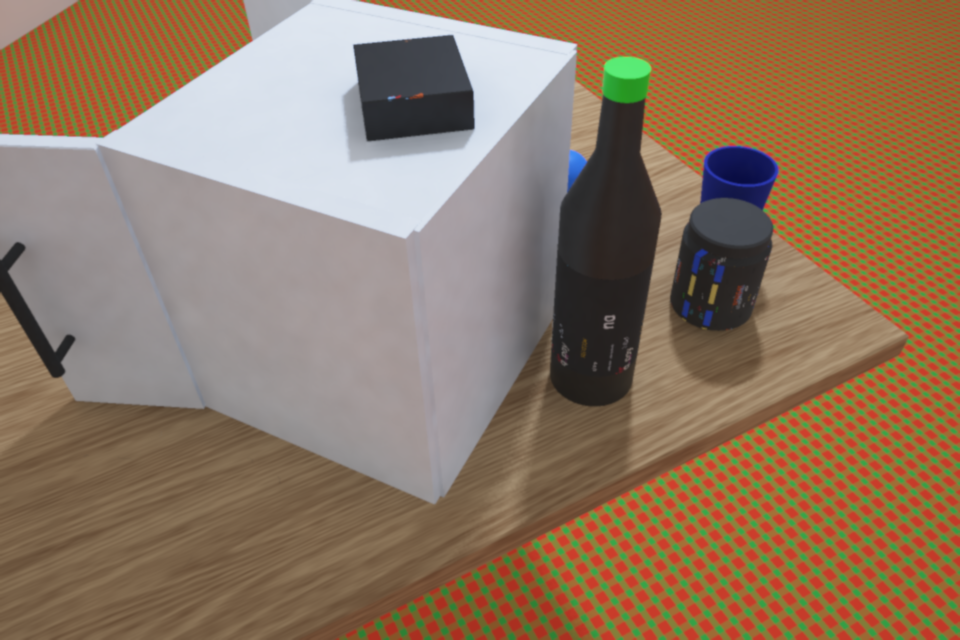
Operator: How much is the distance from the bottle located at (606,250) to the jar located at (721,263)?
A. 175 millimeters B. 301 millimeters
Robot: A
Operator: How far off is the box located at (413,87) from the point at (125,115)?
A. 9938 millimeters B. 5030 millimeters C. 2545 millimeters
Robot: C
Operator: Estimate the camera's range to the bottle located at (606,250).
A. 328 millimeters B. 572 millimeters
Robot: B
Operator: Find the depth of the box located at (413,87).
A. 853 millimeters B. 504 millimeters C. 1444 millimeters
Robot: B
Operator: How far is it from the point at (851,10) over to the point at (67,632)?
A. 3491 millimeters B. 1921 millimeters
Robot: A
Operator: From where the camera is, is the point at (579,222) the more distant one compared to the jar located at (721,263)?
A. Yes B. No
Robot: B
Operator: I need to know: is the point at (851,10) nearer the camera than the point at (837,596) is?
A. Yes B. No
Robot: B
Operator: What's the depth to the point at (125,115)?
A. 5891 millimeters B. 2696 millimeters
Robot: B
